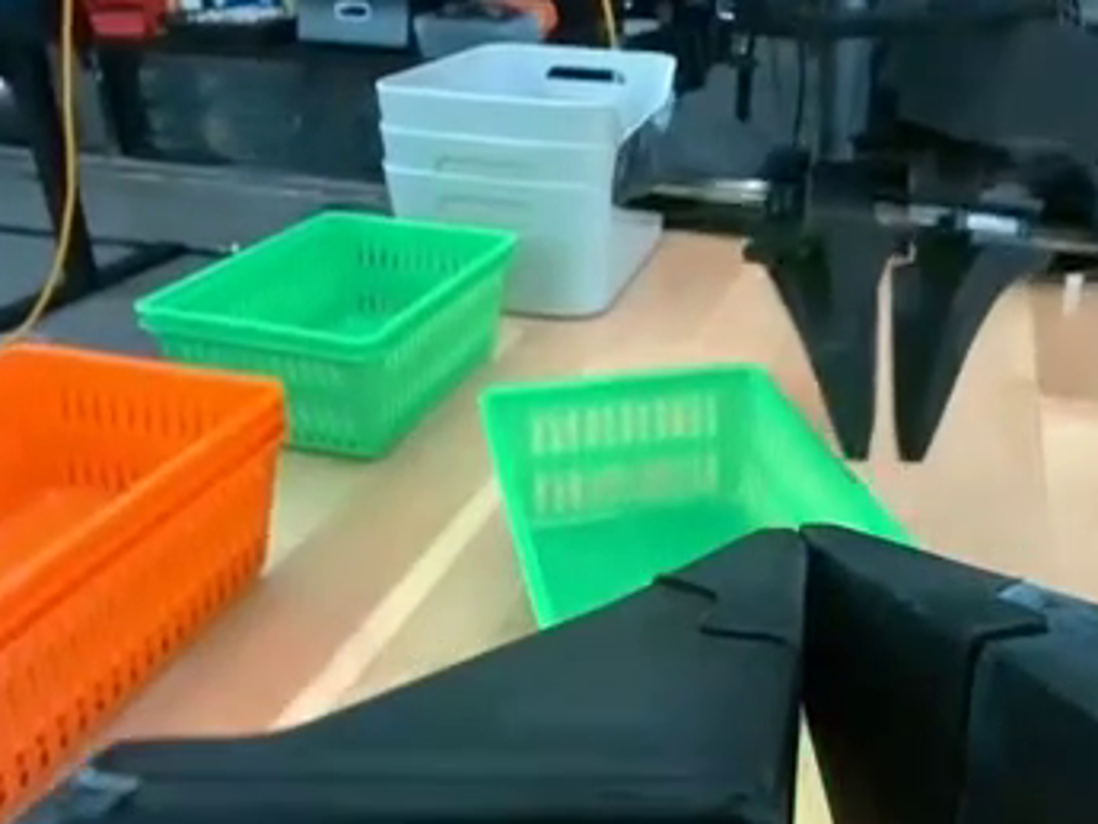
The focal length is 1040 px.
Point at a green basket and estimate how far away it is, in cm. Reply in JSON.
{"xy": [348, 310], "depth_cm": 58.0}
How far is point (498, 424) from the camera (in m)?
0.404
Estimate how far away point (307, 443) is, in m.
0.471
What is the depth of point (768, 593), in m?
0.083
